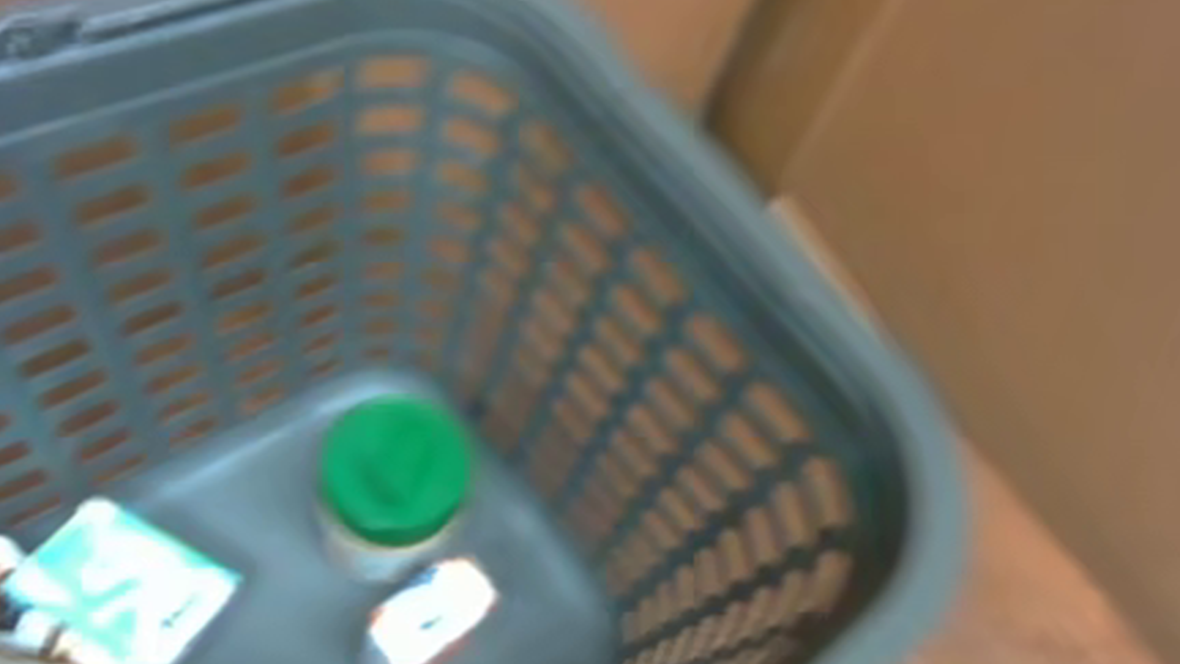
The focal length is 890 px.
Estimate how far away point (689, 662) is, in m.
0.378
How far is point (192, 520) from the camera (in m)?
0.434
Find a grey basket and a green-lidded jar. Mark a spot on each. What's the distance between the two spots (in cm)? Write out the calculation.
Grey basket: at (290, 170), depth ≈ 35.0 cm
Green-lidded jar: at (400, 457), depth ≈ 40.0 cm
Offset in the image plane ≈ 11.9 cm
Depth offset = 40.0 − 35.0 = 5.0 cm
Straight-line distance = √(offset in the image plane² + depth offset²) = √(11.9² + 5.0²) = 12.9 cm
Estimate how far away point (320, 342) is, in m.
0.449
